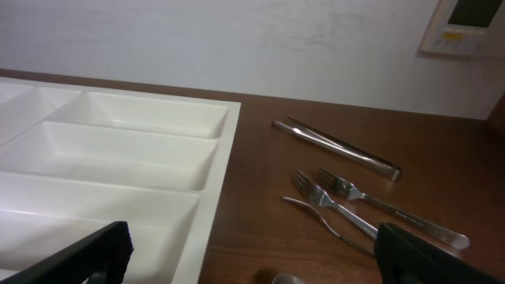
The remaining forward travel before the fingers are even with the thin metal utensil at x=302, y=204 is 19.0 centimeters.
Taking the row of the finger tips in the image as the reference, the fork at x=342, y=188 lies above it.
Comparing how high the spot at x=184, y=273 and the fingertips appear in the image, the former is lower.
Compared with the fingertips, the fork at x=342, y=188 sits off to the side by 12.3 centimeters to the right.
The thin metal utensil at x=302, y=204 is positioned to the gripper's right.
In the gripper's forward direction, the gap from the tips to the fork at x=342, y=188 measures 21.4 centimeters.
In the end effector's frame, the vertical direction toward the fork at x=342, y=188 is down.
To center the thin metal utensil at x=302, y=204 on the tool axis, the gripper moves 6.5 centimeters to the right and 13.7 centimeters down.
